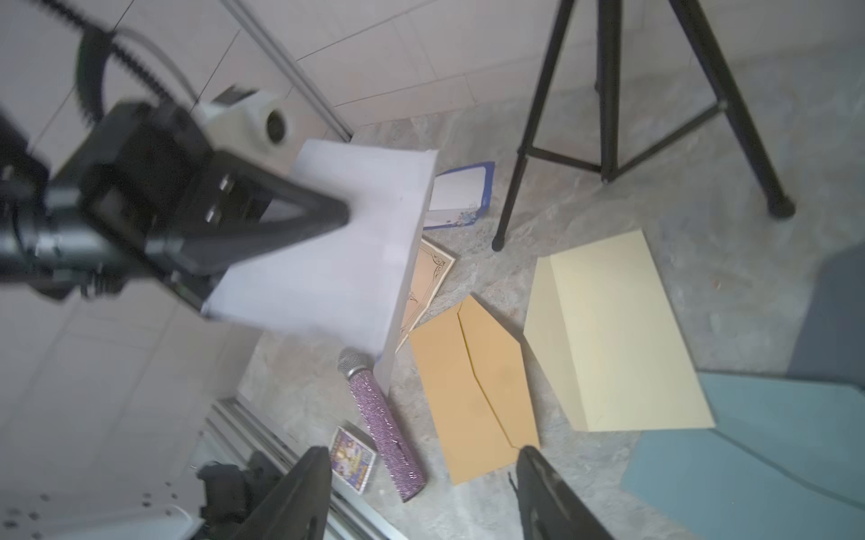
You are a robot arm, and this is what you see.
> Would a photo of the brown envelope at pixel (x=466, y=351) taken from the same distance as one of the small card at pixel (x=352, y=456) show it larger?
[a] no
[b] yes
[b]
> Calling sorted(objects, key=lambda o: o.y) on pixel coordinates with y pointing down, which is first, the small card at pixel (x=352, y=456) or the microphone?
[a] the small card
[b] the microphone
[b]
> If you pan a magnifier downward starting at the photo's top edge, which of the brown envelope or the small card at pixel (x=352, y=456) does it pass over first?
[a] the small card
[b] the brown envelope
[b]
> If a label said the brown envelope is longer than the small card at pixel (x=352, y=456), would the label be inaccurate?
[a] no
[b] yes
[a]
